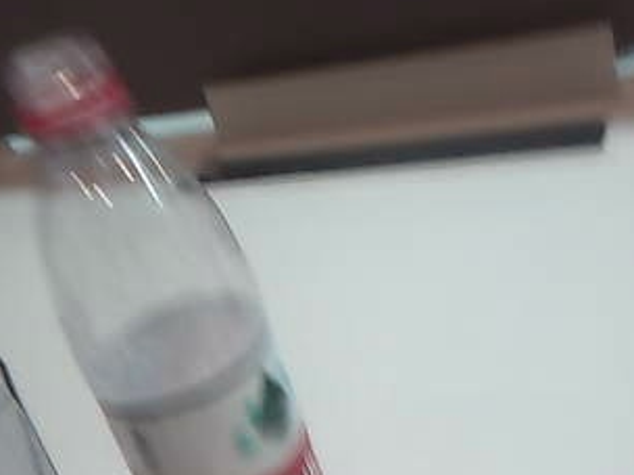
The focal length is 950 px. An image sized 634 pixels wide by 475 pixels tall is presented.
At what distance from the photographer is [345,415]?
47.5 cm

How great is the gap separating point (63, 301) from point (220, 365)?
2.03 inches

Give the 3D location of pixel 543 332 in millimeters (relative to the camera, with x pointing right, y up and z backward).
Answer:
(119, -50, -492)

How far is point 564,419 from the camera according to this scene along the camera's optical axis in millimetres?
427

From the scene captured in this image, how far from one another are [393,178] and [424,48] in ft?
0.474

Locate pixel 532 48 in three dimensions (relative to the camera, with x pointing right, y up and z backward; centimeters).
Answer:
(16.8, 14.6, -74.5)

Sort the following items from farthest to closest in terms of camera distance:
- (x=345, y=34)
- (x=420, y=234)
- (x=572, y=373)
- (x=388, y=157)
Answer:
(x=345, y=34), (x=388, y=157), (x=420, y=234), (x=572, y=373)

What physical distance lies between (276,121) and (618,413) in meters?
0.509

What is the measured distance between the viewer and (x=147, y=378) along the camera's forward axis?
0.289 metres

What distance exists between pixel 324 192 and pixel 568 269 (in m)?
0.249

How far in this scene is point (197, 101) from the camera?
931 mm

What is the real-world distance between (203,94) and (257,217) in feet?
0.783

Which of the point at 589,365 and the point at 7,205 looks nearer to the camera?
the point at 589,365

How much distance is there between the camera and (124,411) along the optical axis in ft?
0.972

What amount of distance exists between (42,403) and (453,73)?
16.38 inches

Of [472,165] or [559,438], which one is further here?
[472,165]

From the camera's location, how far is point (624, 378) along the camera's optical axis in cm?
44.1

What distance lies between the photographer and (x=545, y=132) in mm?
721

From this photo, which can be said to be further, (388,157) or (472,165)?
(388,157)

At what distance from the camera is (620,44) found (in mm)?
751

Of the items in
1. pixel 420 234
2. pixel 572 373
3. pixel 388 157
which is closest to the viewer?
pixel 572 373

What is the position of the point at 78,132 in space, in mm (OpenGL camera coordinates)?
(-68, 30, -274)

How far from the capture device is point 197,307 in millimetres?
290
